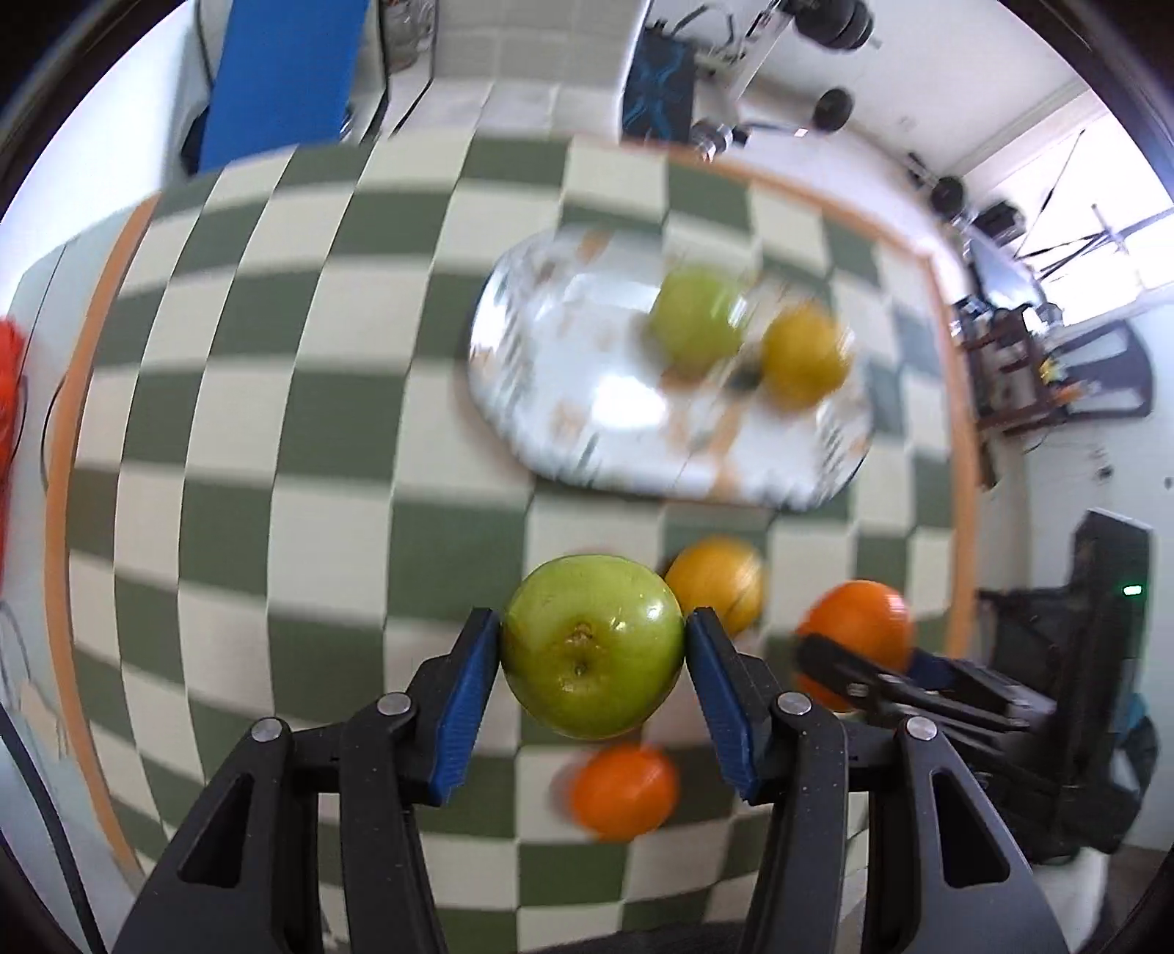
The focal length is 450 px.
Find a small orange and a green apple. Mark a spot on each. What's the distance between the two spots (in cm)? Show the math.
Small orange: at (625, 793), depth: about 21.0 cm
Green apple: at (593, 630), depth: about 10.2 cm
Offset across the image: about 13.3 cm
Depth offset = 21.0 - 10.2 = 10.8 cm
Straight-line distance = sqrt(offset across the image^2 + depth offset^2) = sqrt(13.3^2 + 10.8^2) = 17.1 cm
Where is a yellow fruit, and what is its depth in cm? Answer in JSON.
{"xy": [719, 571], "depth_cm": 22.9}
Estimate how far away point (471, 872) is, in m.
0.227
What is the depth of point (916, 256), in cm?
37.1
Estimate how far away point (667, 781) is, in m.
0.223
